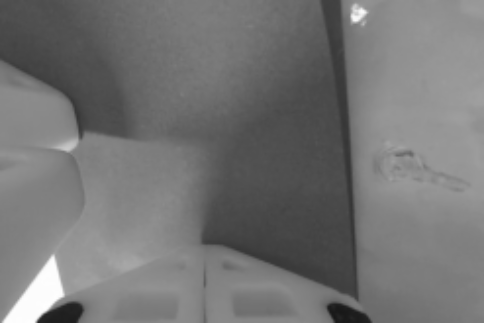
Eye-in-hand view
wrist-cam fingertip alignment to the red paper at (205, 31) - left: 0 cm / up: 6 cm
